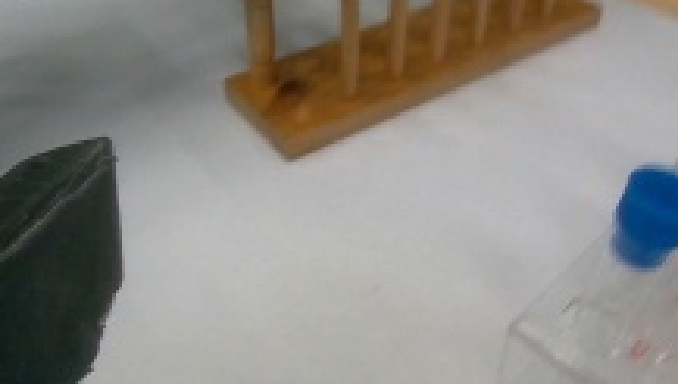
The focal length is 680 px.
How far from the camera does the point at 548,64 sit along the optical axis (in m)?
0.405

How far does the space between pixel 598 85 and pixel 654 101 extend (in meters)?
0.031

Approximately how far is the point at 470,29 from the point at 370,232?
0.152 meters

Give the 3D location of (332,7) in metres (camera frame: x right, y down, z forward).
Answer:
(-0.004, -0.129, 0.465)

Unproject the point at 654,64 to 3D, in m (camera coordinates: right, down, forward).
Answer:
(0.190, -0.077, 0.404)

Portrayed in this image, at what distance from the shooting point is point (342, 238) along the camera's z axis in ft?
0.982

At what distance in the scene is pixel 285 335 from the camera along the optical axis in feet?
0.861

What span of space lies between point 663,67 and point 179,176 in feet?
0.948

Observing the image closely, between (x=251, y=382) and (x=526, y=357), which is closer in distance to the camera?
(x=526, y=357)

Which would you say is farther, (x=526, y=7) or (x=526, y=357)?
(x=526, y=7)

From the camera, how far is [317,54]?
15.27 inches

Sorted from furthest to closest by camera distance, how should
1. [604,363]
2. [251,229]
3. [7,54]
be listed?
1. [7,54]
2. [251,229]
3. [604,363]

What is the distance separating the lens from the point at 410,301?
274 mm

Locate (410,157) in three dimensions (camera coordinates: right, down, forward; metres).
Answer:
(0.036, -0.018, 0.342)

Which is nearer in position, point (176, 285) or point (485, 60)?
point (176, 285)

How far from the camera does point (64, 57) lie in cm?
41.8

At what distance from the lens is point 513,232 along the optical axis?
0.302m

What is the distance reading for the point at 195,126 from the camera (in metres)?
0.363

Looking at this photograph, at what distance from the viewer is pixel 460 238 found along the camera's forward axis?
0.980ft

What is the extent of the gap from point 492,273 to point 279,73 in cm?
16.3

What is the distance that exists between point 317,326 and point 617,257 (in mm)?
135

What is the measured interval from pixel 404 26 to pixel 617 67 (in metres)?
0.147

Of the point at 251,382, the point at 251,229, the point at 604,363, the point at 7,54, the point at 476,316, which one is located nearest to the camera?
the point at 604,363
